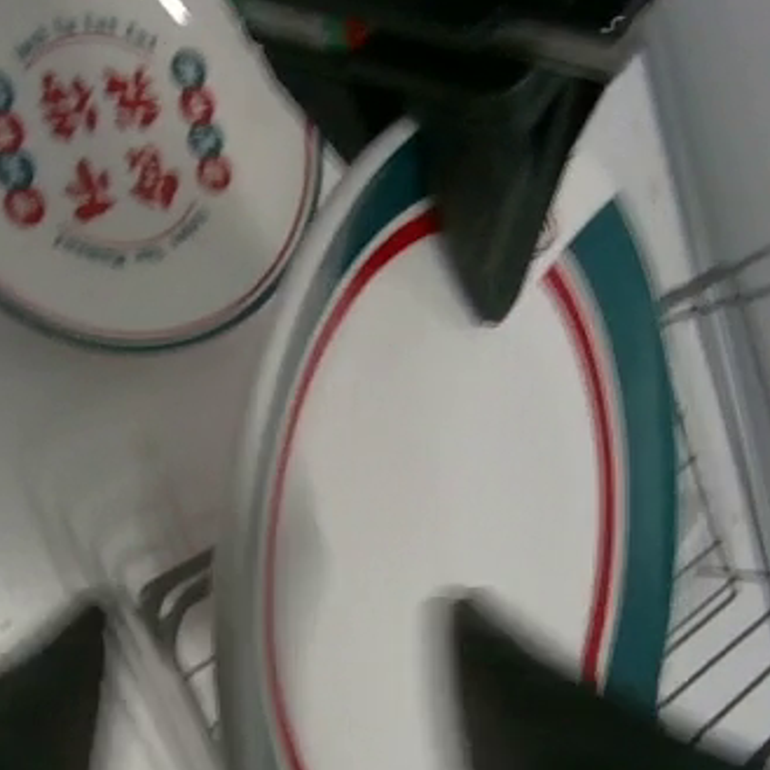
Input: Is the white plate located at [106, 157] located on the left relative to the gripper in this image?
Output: yes
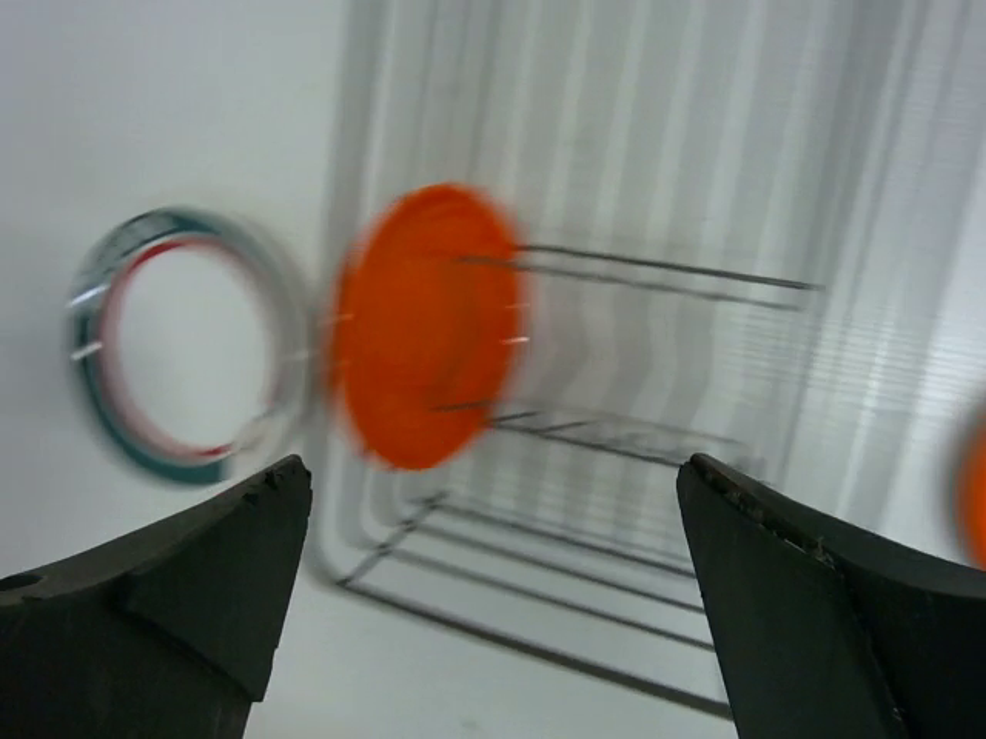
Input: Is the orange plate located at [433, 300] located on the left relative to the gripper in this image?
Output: yes
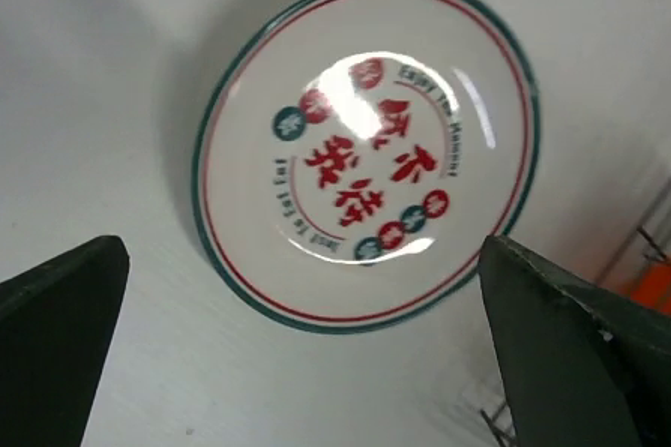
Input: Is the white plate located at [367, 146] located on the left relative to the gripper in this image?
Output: no
